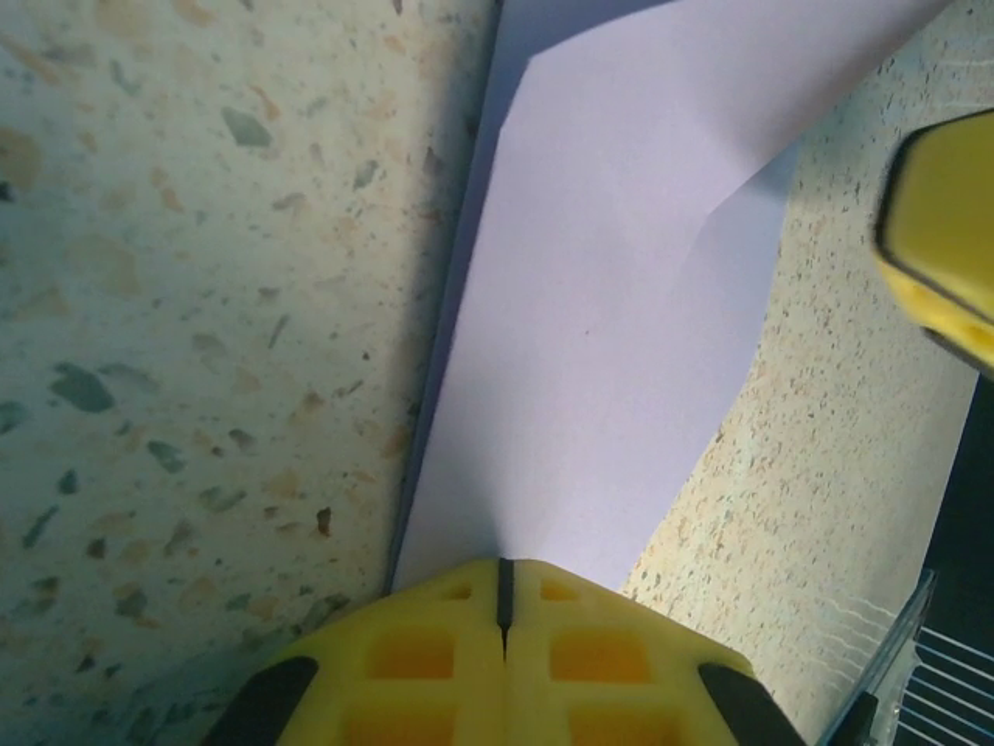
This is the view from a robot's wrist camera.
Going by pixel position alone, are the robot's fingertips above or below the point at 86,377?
Below.
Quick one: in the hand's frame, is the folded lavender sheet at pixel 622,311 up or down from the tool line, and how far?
3.6cm up.
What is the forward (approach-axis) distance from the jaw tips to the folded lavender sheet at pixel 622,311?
2.8cm.
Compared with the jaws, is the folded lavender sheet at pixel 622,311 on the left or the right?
Right.
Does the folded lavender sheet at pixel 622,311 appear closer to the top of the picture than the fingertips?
Yes.
